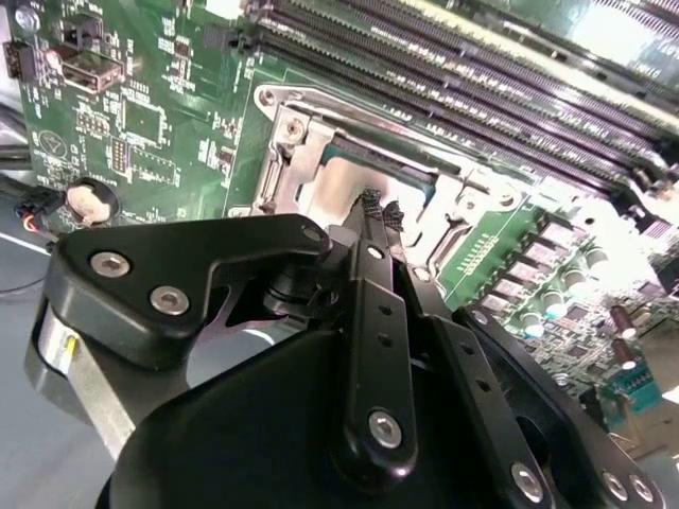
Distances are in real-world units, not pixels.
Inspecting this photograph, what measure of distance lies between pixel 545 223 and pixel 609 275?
0.04 meters

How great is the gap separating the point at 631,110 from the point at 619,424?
0.496 feet

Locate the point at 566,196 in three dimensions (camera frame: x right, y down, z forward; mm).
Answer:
(82, -20, 151)

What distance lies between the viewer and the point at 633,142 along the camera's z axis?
132 millimetres

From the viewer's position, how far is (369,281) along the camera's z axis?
100 millimetres

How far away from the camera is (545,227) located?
0.506 ft

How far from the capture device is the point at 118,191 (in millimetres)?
189

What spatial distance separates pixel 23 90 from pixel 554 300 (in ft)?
0.76

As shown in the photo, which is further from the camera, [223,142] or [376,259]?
[223,142]

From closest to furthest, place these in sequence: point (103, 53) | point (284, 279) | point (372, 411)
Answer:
point (372, 411), point (284, 279), point (103, 53)

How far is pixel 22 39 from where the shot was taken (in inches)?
5.97

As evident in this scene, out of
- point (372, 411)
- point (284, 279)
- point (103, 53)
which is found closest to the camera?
point (372, 411)

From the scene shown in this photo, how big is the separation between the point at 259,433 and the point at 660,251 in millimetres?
168

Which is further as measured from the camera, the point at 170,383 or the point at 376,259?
the point at 376,259

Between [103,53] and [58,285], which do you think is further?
[103,53]

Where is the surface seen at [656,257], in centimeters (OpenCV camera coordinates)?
(12.2, 0.2, 16.0)

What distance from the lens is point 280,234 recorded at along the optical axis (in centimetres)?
10.6

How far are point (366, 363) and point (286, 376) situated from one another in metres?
0.01

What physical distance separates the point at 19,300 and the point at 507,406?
0.694 feet

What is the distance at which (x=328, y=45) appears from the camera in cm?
13.1

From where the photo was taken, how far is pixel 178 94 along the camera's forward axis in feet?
0.51

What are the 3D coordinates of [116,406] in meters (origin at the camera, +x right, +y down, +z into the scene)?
(-0.034, 0.024, 0.065)

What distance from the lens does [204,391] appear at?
6.4cm
